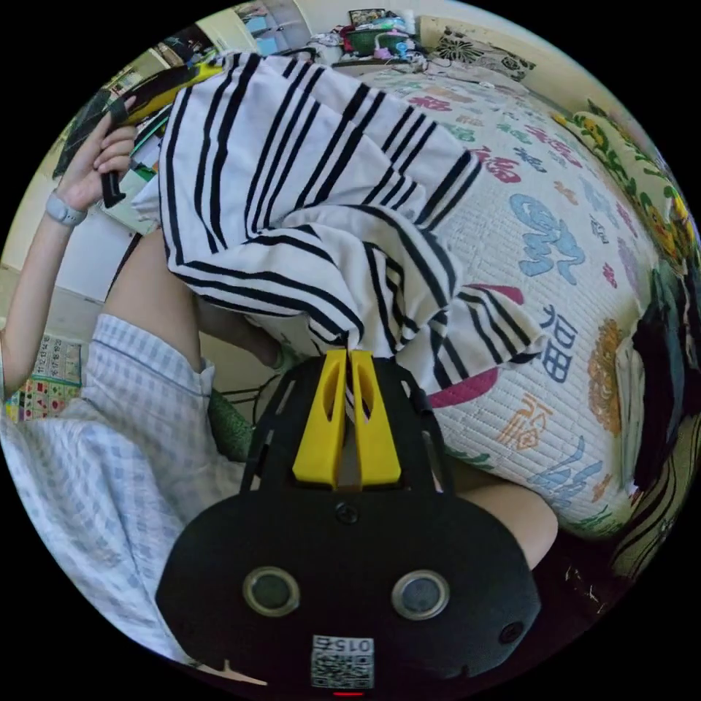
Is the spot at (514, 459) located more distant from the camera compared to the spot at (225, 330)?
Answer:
No
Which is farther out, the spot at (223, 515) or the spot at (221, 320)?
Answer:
spot at (221, 320)
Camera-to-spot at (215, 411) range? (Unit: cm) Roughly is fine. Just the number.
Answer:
29
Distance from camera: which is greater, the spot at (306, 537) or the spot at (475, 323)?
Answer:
spot at (475, 323)
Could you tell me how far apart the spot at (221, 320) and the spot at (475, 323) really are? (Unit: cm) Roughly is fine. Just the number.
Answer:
54
